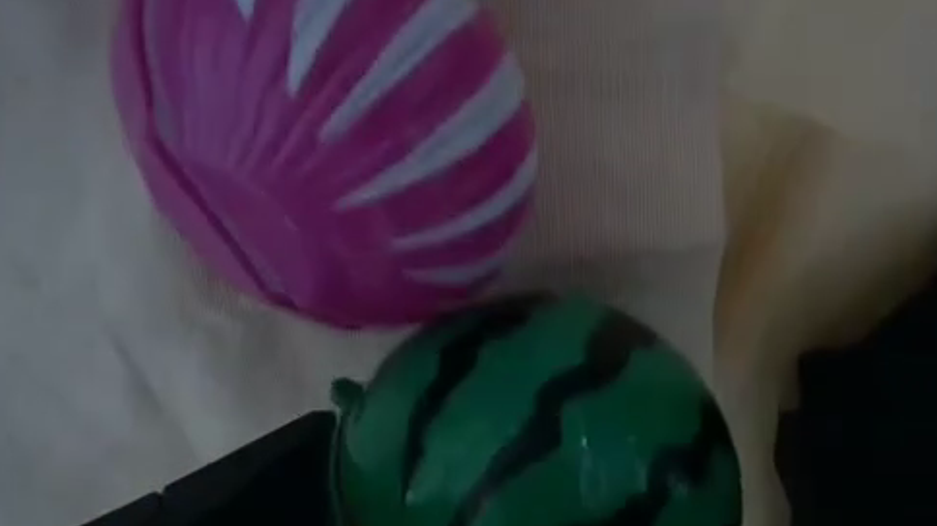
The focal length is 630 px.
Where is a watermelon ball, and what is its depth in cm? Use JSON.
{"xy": [537, 488], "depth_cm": 8.0}
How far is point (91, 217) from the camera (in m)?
0.105
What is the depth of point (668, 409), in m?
0.086
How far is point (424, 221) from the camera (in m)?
0.075
